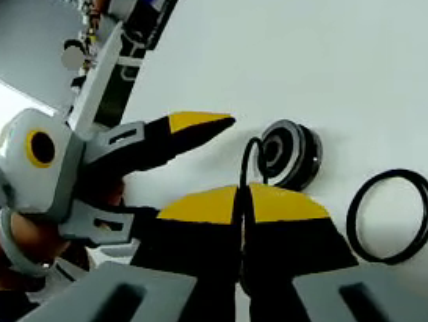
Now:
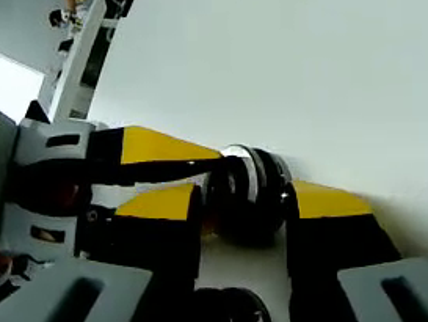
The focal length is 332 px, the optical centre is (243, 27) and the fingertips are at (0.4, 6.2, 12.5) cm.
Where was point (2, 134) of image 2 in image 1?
[75, 140]
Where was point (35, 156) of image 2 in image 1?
[100, 153]
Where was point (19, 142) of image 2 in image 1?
[87, 146]
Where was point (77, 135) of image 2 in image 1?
[134, 129]
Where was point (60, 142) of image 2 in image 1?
[120, 137]
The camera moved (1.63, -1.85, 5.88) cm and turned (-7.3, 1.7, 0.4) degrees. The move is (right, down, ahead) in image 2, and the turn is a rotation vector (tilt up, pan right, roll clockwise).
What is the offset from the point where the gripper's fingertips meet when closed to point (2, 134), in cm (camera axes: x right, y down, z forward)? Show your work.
Match in image 1: (75, 140)
Lens distortion: too large to triangulate
Depth by eye ≈ 13.7 cm
Right of the camera ≈ -12.9 cm
Down from the camera ≈ 5.7 cm
From the fingertips = (right, down, depth) − fingertips = (-12.9, 5.7, 13.7) − (0.4, 6.2, 12.5) = (-13.3, -0.5, 1.2) cm
Between the fingers? no
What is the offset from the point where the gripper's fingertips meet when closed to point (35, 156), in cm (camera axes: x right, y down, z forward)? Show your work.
Match in image 1: (100, 153)
Lens distortion: too large to triangulate
Depth by eye ≈ 14.3 cm
Right of the camera ≈ -11.2 cm
Down from the camera ≈ 6.9 cm
From the fingertips = (right, down, depth) − fingertips = (-11.2, 6.9, 14.3) − (0.4, 6.2, 12.5) = (-11.6, 0.7, 1.8) cm
Between the fingers? no
